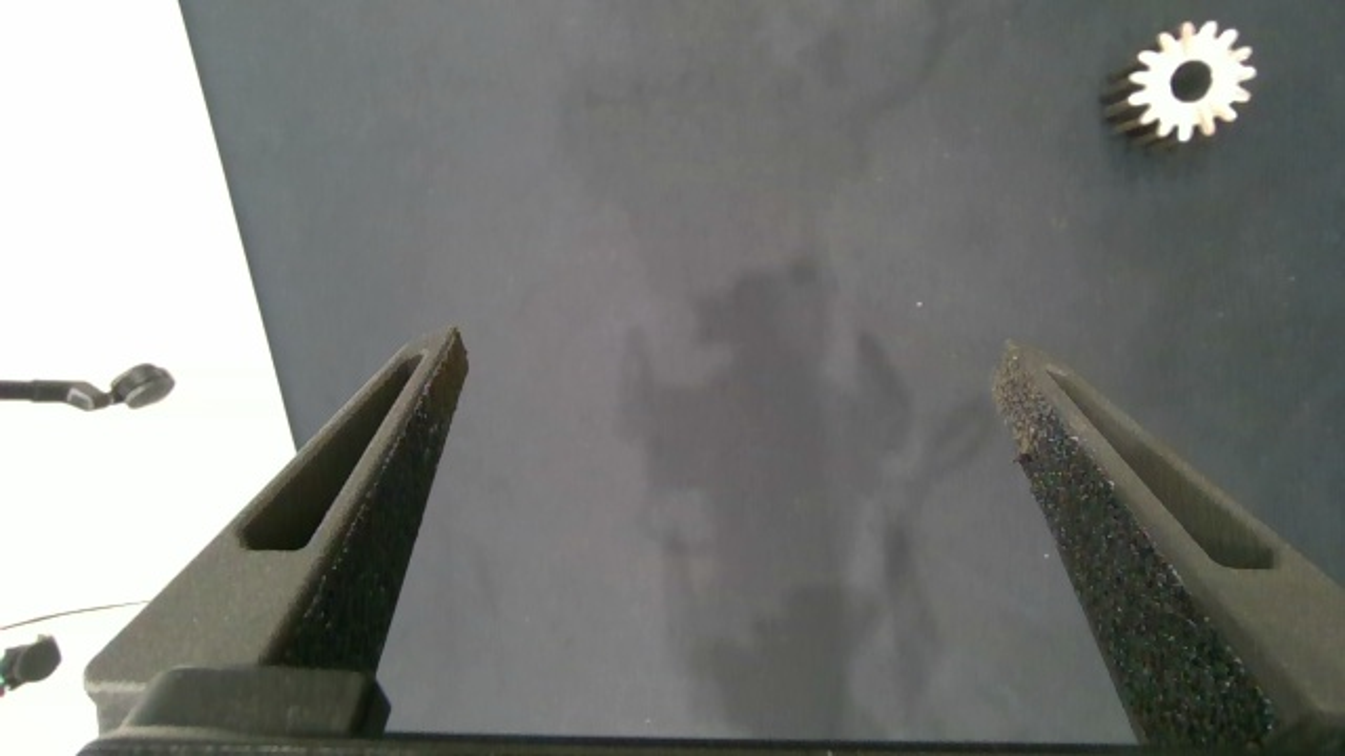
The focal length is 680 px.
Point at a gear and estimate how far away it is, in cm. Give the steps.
Position in the image: (1180, 91)
Edge pixels: (1149, 50), (1216, 125)
Size in pixels = sqrt((1216 - 1149)^2 + (125 - 50)^2) = 101 px
Real size: about 3.9 cm
Depth = focal length * real size / size in pixels = 680 * 3.9 / 101 = 26.3 cm
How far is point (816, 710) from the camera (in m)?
0.35
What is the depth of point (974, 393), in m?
0.31
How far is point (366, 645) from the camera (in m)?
0.08
